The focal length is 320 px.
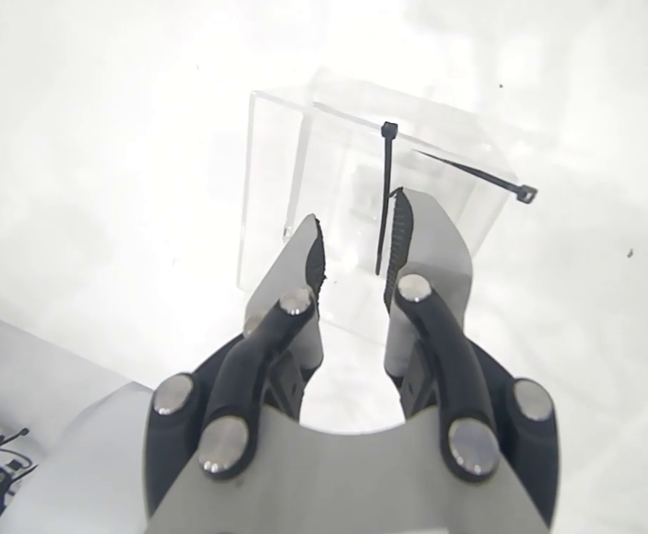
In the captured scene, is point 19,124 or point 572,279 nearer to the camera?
point 572,279

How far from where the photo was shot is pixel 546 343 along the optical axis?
0.163 m

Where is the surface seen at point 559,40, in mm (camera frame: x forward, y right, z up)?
(90, 84, 80)

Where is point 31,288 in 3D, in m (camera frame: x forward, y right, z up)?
(0.350, -0.262, -0.013)

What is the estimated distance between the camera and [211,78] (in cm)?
15.3

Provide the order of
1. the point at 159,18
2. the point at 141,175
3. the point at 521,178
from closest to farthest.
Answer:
the point at 521,178
the point at 159,18
the point at 141,175

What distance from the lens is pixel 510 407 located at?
0.217 ft

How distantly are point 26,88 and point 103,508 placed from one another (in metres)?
0.454

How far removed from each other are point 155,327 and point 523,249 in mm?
299

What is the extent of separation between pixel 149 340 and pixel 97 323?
0.054 metres

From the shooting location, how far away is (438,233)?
97 millimetres

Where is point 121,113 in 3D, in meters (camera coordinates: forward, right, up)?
(0.187, -0.110, 0.087)

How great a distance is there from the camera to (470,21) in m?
0.097

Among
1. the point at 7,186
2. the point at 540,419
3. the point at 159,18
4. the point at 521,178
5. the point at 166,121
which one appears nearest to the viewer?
the point at 540,419

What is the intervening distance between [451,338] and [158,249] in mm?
230

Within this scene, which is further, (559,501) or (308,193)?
(559,501)

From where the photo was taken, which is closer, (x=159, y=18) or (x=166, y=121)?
(x=159, y=18)

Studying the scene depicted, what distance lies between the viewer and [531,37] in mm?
93

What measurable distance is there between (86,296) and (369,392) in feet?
0.843

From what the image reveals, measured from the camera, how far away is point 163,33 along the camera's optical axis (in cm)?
14.8

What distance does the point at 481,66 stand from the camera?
10.5 centimetres

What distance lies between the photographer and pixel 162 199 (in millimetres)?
218

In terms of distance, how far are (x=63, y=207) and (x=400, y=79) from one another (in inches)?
10.17
